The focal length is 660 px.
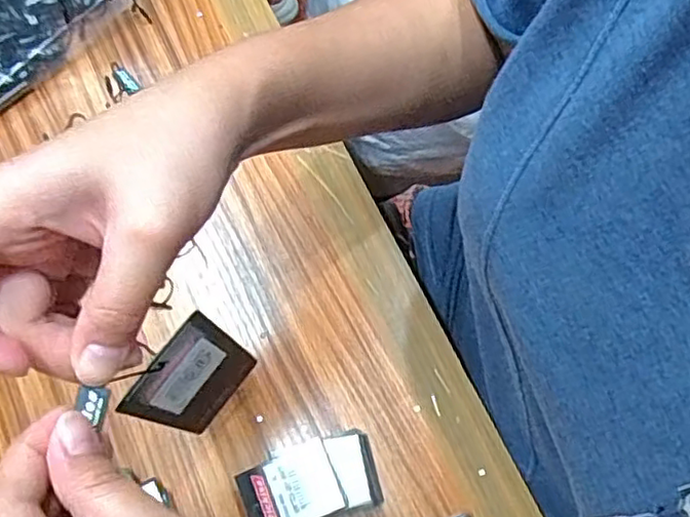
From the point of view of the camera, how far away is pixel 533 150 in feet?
0.790

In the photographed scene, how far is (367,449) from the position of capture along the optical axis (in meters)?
0.368

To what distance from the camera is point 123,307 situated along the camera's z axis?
0.695ft

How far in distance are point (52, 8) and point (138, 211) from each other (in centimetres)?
34.3

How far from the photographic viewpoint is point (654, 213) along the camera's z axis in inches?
8.39

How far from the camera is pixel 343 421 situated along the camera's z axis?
38.1cm

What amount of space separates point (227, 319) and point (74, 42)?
23.9 cm

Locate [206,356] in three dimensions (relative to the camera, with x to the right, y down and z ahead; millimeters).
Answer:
(-61, 43, 294)

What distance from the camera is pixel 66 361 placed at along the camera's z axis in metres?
0.219

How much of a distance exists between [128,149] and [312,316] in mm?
209

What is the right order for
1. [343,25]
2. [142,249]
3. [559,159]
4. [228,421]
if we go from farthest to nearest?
[228,421], [343,25], [559,159], [142,249]

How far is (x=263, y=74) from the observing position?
0.807 ft

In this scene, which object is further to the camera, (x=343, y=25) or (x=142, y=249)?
(x=343, y=25)

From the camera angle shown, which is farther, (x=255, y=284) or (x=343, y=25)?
(x=255, y=284)

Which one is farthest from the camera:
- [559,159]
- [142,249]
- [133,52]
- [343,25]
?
[133,52]

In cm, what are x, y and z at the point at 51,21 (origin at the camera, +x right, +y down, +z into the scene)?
(-20.9, -17.0, 47.7)

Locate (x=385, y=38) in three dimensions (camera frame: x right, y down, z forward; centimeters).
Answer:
(1.9, -10.2, 30.3)

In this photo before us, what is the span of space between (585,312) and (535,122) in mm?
73

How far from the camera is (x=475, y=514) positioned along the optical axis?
36.1 cm

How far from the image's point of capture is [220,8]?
0.489 m

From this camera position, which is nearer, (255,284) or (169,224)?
(169,224)

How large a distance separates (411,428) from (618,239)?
193mm

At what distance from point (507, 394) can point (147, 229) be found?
22.8cm
